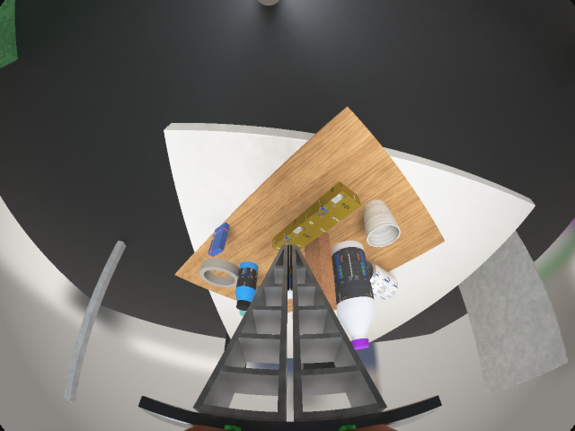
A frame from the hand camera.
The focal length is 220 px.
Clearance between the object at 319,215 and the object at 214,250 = 8.3 centimetres
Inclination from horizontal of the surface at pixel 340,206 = 0 degrees
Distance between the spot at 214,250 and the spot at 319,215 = 18.0 centimetres
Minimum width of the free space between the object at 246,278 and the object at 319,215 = 10.2 centimetres
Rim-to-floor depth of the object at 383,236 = 5.3 centimetres
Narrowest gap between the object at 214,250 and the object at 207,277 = 9.7 centimetres
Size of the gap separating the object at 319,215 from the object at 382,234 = 2.1 centimetres
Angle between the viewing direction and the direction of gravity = 45 degrees
